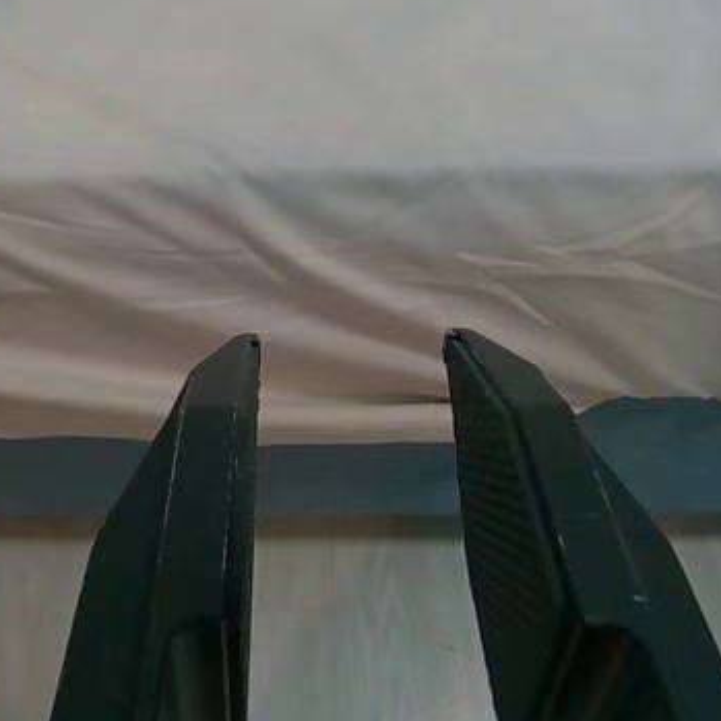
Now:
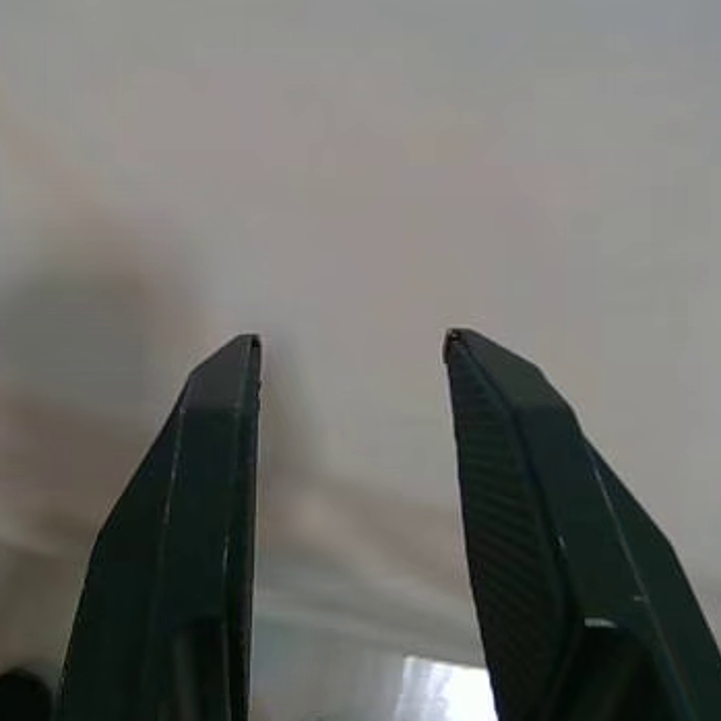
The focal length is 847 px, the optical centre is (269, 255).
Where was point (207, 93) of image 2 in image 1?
[112, 33]
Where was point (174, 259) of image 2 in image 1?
[112, 99]
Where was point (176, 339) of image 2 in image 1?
[123, 129]
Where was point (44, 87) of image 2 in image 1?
[13, 45]
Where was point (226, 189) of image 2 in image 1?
[134, 68]
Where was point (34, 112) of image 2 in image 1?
[10, 56]
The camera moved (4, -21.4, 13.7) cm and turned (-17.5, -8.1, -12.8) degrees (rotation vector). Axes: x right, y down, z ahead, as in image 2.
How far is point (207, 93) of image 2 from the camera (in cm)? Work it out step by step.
In image 1: (112, 33)
Lens distortion: small
Corrected for the turn = (112, 33) rotated by (17.5, 8.1, 12.8) degrees = (311, -292)
Parallax in y = -292 - 93 = -385 px
Pixels from centre = -292 - 255 = -547 px
Depth = (focal length * move down - pixels from centre * move ahead) / parallax = (847 * (-21.4) - (-547) * 13.7) / (-385) = (-18125.8 - (-7493.9)) / (-385) = -10631.9 / (-385) = 27.6 cm
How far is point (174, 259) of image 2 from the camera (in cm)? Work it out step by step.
In image 1: (112, 99)
Lens distortion: small
Corrected for the turn = (112, 99) rotated by (17.5, 8.1, 12.8) degrees = (296, -210)
Parallax in y = -210 - 259 = -469 px
Pixels from centre = -210 - 255 = -465 px
Depth = (focal length * move down - pixels from centre * move ahead) / parallax = (847 * (-21.4) - (-465) * 13.7) / (-469) = (-18125.8 - (-6370.5)) / (-469) = -11755.3 / (-469) = 25.1 cm
